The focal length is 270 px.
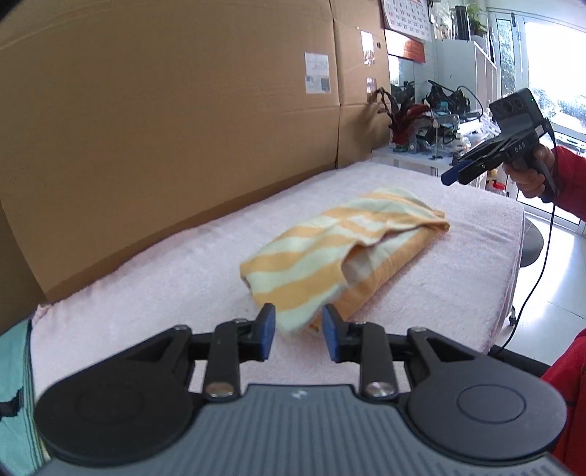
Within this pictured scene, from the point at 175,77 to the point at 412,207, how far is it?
14.67 inches

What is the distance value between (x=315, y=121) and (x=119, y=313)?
0.501 meters

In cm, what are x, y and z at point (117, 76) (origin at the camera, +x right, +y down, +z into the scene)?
(-24.0, -21.7, 24.0)

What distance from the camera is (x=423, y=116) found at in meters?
0.640

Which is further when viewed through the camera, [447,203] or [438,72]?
[438,72]

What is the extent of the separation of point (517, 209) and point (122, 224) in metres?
0.676

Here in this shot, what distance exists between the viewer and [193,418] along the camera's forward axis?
4.6cm

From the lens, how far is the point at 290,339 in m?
0.234

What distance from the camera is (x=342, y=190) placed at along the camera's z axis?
51.5cm

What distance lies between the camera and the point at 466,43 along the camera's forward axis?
2.596 ft

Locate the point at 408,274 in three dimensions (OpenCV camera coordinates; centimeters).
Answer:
(12.0, 3.5, 28.9)

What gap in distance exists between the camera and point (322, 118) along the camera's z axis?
544 mm

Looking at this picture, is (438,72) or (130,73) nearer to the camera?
(130,73)

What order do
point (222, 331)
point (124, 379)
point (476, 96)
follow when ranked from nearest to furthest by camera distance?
point (124, 379)
point (222, 331)
point (476, 96)

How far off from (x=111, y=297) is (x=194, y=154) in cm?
24.1

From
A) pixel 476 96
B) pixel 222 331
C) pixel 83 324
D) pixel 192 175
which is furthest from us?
pixel 476 96

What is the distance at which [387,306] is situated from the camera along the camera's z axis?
0.254 m

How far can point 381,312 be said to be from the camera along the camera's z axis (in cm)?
24.8

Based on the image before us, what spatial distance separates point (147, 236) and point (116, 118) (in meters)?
0.185

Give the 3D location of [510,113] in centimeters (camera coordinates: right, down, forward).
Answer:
(26.3, -16.5, 23.8)

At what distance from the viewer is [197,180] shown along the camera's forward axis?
401 millimetres

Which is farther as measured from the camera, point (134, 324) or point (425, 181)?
point (425, 181)

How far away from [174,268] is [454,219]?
0.425 meters
